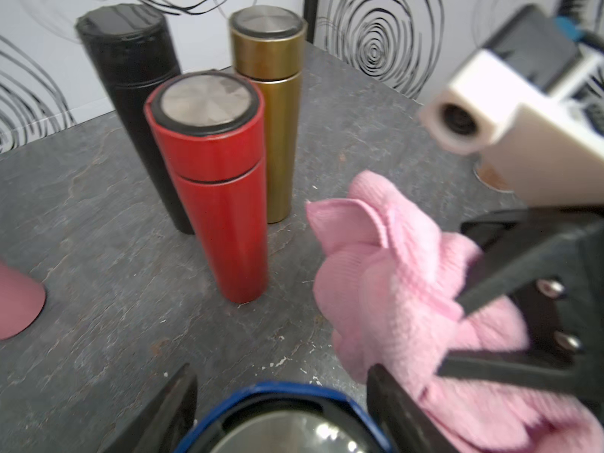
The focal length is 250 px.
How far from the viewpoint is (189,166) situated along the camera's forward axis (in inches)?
5.27

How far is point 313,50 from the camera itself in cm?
67.0

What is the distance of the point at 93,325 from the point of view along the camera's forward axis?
0.870 ft

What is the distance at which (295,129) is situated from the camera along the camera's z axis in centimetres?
26.3

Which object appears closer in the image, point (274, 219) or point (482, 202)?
point (274, 219)

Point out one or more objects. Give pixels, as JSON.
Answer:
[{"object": "blue thermos", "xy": [287, 425]}]

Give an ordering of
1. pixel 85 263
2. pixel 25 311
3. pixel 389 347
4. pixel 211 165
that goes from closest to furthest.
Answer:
1. pixel 389 347
2. pixel 211 165
3. pixel 25 311
4. pixel 85 263

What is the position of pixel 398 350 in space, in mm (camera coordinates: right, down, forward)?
(38, 47, 104)

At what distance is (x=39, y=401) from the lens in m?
0.224

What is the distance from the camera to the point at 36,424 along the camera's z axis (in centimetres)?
21.5

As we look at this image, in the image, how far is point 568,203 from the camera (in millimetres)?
126

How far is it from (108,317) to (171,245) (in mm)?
103

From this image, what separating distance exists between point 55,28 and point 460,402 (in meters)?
0.660

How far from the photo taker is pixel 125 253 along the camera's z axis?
0.315 meters

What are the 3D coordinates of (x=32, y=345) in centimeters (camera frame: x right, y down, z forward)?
(-28.9, 12.0, 24.7)

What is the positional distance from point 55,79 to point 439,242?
0.633 m

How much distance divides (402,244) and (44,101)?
631mm

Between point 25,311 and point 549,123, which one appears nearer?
point 549,123
